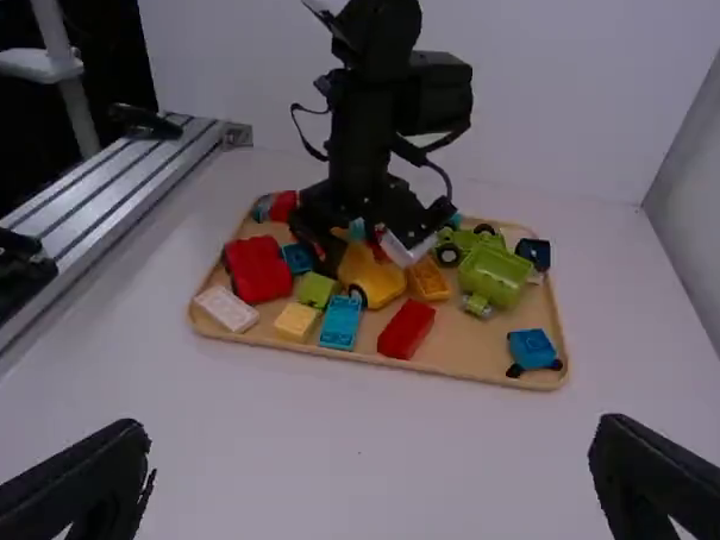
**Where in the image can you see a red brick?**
(406, 328)

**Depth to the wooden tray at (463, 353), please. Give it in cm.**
45.5 centimetres.

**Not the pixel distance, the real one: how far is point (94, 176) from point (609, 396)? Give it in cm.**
64.6 centimetres.

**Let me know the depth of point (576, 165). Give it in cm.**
69.2 centimetres.

